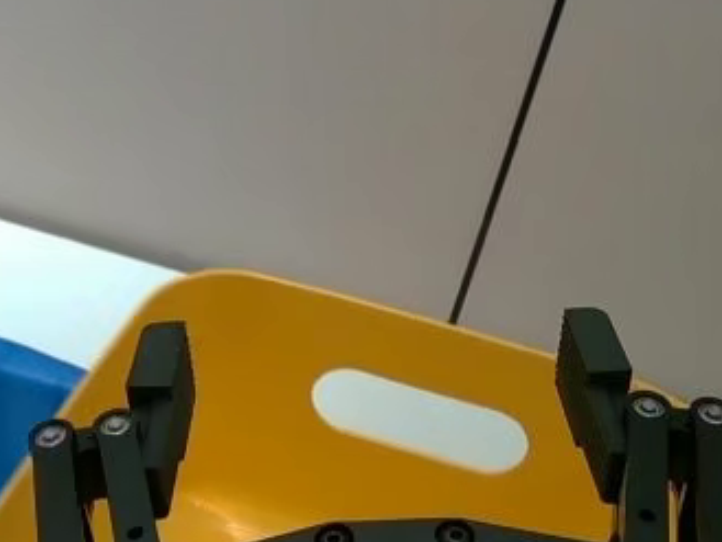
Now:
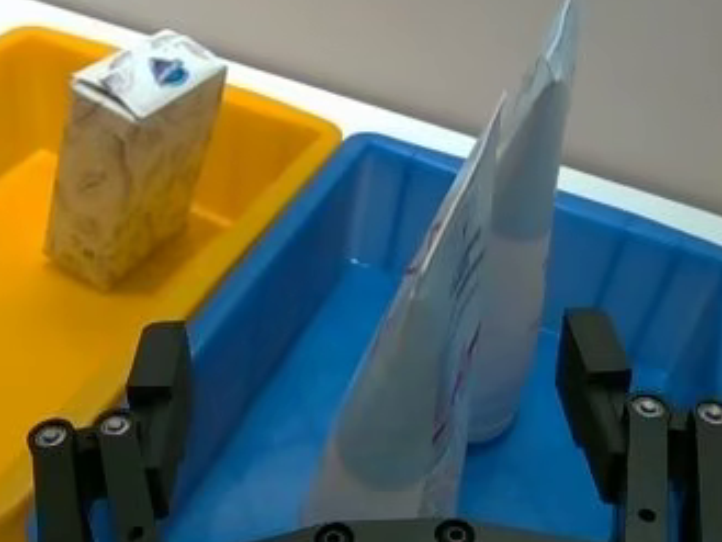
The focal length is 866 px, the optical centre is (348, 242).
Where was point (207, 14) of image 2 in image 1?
out of view
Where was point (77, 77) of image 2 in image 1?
out of view
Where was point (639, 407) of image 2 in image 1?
on the gripper
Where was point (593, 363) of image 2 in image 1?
on the gripper
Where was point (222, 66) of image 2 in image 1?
out of view
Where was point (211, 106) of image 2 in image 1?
out of view
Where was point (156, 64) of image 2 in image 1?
out of view
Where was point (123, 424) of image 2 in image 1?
on the gripper
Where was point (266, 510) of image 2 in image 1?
out of view
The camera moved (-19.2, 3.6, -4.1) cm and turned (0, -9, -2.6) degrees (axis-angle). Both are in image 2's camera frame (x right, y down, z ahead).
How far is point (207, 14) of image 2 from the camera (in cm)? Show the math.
Same point in image 1: out of view, so can't triangulate
Depth by eye ≈ 57.6 cm
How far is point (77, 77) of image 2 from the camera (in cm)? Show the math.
Same point in image 1: out of view, so can't triangulate
Depth by eye ≈ 31.4 cm
